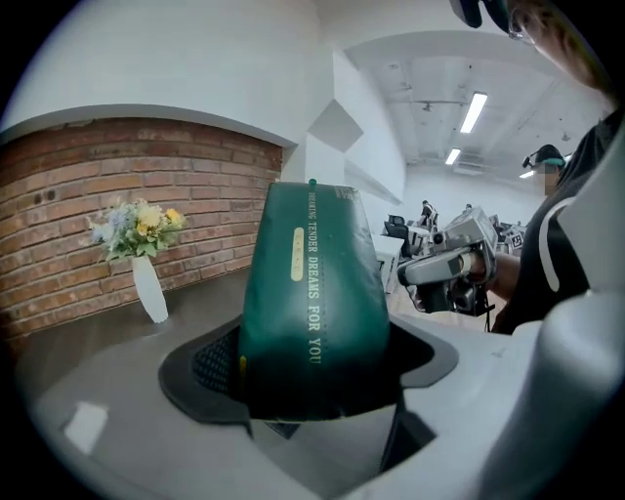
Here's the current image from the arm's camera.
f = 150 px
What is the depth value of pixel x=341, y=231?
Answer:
The depth is 10.5 centimetres.
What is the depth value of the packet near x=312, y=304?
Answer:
The depth is 8.4 centimetres.
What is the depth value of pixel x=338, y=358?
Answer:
The depth is 7.1 centimetres.
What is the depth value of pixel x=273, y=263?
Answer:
The depth is 9.4 centimetres.
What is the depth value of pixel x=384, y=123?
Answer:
The depth is 172.2 centimetres.
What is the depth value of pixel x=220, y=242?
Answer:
The depth is 60.8 centimetres.
